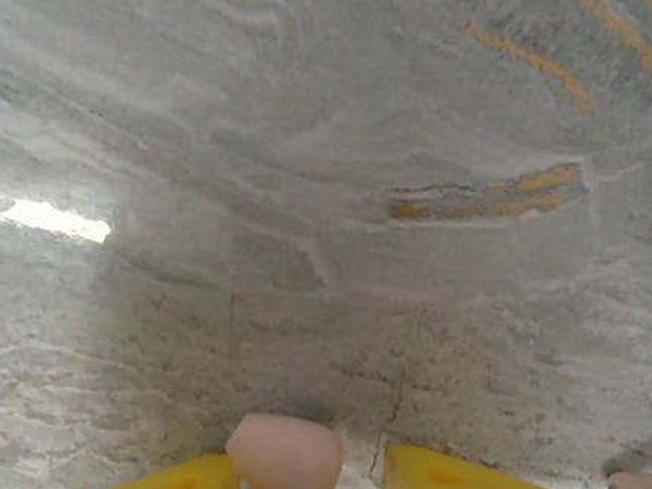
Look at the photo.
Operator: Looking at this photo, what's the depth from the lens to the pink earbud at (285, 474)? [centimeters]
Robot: around 8.4 centimetres
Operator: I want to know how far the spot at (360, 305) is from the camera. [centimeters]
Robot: around 8.1 centimetres
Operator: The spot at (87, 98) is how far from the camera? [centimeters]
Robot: around 6.6 centimetres
